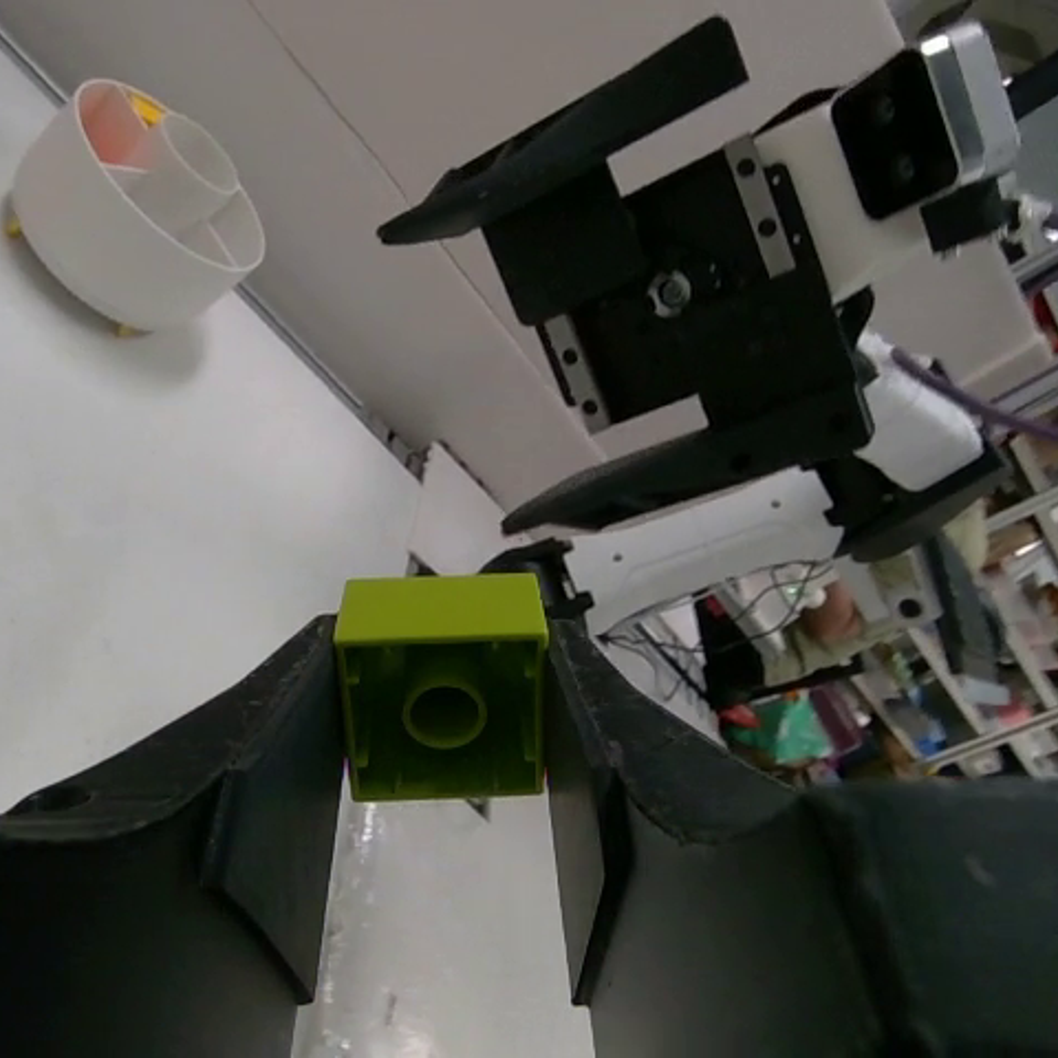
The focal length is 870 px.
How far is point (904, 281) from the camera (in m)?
0.826
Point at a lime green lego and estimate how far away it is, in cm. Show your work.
Position in the image: (437, 651)
Endpoints: (439, 579), (449, 797)
Apparent size = √((449 - 439)² + (797 - 579)²) = 218 px
True size ≈ 3.5 cm
Distance = focal length · true size / apparent size = 870 · 3.5 / 218 = 14.0 cm
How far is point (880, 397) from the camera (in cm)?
47.7
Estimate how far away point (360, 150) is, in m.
0.756
